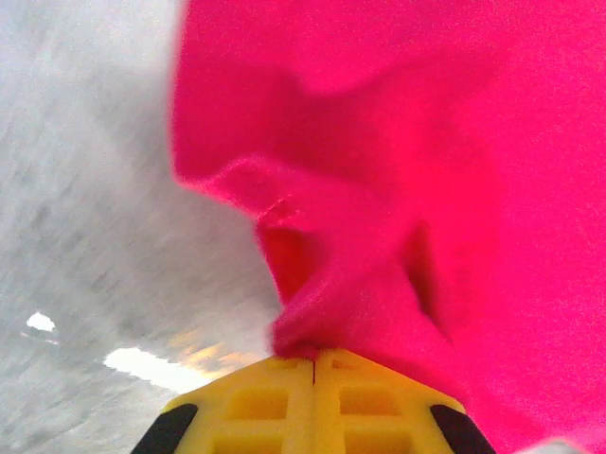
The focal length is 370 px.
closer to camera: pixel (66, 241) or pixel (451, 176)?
pixel (66, 241)

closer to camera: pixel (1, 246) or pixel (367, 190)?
pixel (1, 246)

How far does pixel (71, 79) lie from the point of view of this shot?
approximately 0.080 meters

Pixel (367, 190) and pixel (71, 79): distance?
approximately 0.078 meters

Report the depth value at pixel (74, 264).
approximately 0.089 meters

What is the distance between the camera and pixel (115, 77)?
approximately 0.083 meters

